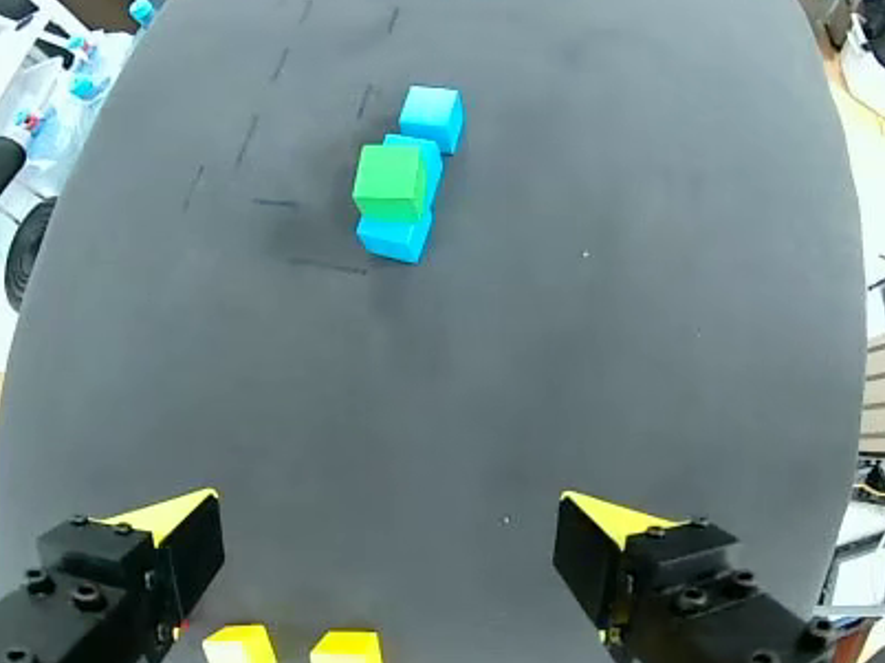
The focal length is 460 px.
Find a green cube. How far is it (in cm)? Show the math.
Location: (392, 175)
Edge pixels: (355, 183), (425, 183)
Apparent span = 425 - 355 = 70 px
Actual span ~ 3.4 cm
Distance = focal length * actual span / apparent span = 460 * 3.4 / 70 = 22.3 cm
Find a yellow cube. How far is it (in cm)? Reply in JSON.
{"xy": [241, 655], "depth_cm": 20.6}
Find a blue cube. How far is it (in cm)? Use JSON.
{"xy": [432, 115], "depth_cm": 24.6}
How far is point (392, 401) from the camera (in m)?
0.250
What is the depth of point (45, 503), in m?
0.293
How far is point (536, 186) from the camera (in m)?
0.255
